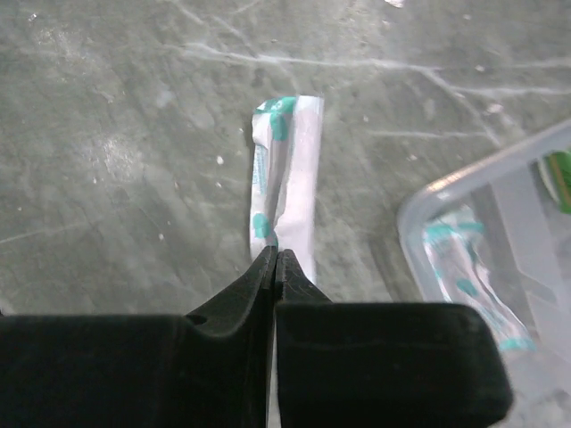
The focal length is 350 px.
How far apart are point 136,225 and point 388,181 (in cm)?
11.8

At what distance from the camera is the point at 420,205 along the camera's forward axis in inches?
6.74

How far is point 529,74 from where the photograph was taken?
0.533 ft

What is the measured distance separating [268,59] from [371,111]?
51 mm

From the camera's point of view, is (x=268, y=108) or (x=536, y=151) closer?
(x=268, y=108)

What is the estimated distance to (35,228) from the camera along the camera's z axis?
154 millimetres

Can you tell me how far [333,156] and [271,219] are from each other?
40mm

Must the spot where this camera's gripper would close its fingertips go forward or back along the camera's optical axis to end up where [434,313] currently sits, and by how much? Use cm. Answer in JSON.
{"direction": "back", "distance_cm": 11.6}

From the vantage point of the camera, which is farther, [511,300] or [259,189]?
[511,300]

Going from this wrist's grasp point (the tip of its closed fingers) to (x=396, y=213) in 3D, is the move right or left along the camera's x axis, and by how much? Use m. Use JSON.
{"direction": "right", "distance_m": 0.054}

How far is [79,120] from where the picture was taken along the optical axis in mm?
146

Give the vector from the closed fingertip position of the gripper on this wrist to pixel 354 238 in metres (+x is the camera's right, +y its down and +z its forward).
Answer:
(0.034, -0.004, 0.022)

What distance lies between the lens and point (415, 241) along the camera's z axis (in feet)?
0.574

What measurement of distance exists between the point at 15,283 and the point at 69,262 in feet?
0.085

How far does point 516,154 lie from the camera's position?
0.559ft

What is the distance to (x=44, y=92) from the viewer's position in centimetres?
14.2

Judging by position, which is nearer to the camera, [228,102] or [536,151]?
[228,102]

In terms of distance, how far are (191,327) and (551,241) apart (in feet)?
0.688

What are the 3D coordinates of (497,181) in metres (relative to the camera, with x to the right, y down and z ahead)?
(0.102, -0.015, 0.173)

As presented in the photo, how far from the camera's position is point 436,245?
0.177 meters

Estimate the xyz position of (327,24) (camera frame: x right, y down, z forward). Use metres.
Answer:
(0.015, -0.080, 0.148)

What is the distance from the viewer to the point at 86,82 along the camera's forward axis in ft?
0.470

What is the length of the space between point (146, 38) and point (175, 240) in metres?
0.086

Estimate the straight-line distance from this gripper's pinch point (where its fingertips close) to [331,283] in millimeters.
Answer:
40

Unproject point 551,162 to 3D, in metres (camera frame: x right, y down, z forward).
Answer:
(0.123, -0.023, 0.165)
